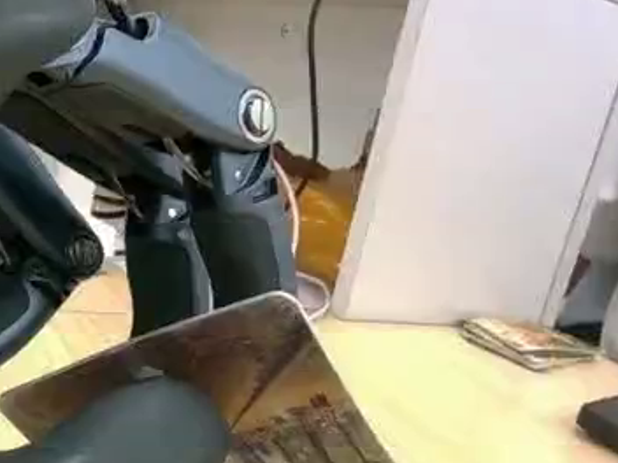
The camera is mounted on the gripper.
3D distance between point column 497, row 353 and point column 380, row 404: 16 cm
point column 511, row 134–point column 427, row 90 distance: 8 cm
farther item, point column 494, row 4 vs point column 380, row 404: Point column 494, row 4
